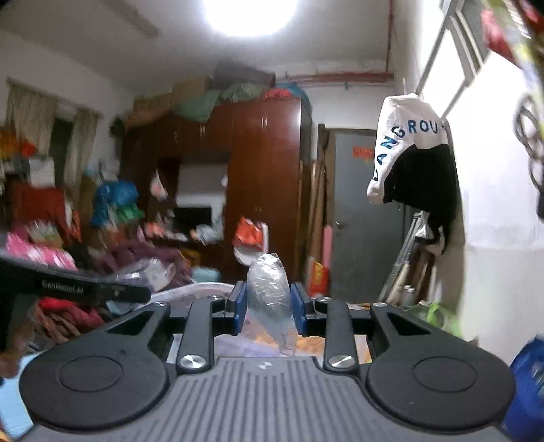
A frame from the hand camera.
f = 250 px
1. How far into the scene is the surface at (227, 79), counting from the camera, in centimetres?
269.9
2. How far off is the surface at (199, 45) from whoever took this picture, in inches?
96.4
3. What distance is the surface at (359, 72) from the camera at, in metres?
2.544
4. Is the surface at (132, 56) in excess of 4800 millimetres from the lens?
no
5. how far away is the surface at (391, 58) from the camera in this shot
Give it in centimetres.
200.5
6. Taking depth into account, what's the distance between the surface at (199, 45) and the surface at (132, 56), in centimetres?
101.7
